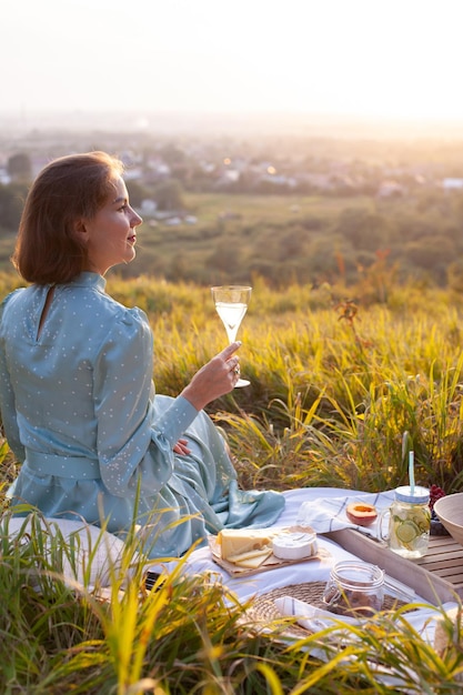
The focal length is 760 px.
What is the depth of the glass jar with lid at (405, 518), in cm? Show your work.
Edges: (406, 486), (406, 558)
Actual span ≈ 21.4 cm
Span in the image = 558 − 486 = 72 px
Distance = focal length × actual span / span in the image = 760 × 21.4 / 72 = 225.9 cm
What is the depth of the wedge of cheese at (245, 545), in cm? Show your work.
Edges: (218, 546), (271, 546)
Actual span ≈ 16.4 cm
Span in the image = 271 − 218 = 53 px
Distance = focal length × actual span / span in the image = 760 × 16.4 / 53 = 235.2 cm
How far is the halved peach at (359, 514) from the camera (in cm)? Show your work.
Edges: (346, 514), (377, 514)
Actual span ≈ 10.5 cm
Span in the image = 377 − 346 = 31 px
Distance = focal length × actual span / span in the image = 760 × 10.5 / 31 = 257.4 cm
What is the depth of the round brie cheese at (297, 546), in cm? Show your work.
Edges: (271, 547), (317, 545)
Actual span ≈ 14.1 cm
Span in the image = √((317 − 271)² + (547 − 545)²) = 46 px
Distance = focal length × actual span / span in the image = 760 × 14.1 / 46 = 233.0 cm
